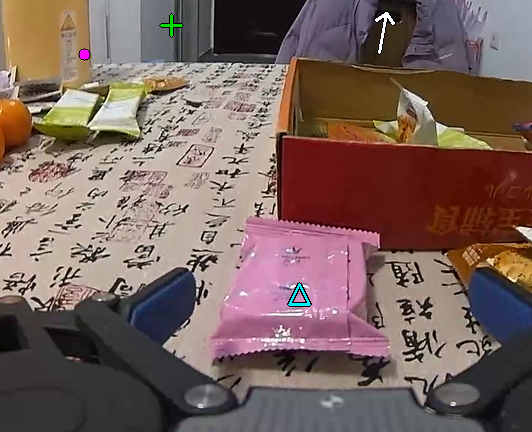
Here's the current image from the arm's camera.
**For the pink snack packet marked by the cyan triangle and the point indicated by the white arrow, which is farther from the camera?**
the point indicated by the white arrow

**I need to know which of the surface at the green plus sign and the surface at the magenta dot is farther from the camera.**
the surface at the green plus sign

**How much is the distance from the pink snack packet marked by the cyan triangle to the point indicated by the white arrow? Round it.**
roughly 120 centimetres

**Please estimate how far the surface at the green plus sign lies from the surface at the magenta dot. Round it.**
roughly 293 centimetres

